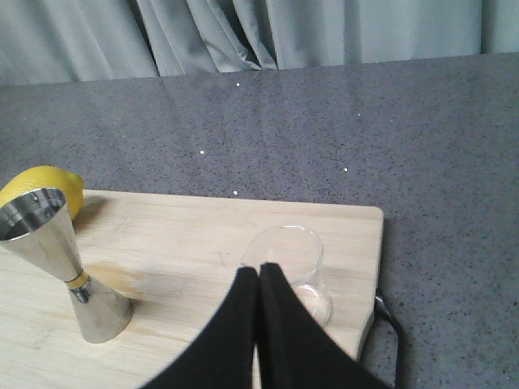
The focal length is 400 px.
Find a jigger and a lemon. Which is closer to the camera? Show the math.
Jigger: at (36, 231), depth ≈ 23.9 cm
Lemon: at (36, 177), depth ≈ 38.2 cm
Depths: 23.9 < 38.2
Closer to the camera: jigger
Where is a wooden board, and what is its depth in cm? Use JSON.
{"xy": [170, 251], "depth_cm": 36.1}
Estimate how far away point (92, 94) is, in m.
0.762
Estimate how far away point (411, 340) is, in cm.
27.2
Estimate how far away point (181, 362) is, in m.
0.068
